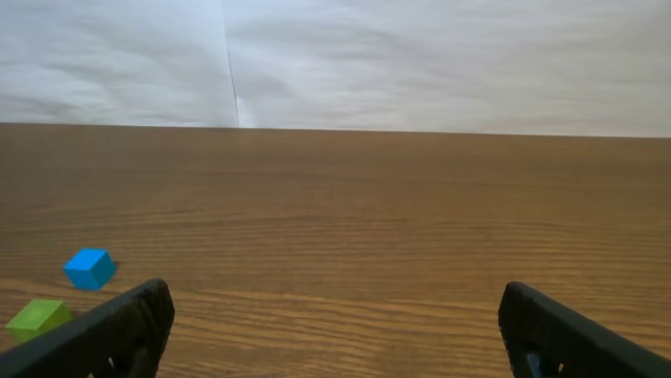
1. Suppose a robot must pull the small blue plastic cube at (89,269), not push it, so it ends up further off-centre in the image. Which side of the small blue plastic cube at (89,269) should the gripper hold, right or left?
Left.
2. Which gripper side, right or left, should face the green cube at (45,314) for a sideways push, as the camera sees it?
Left.
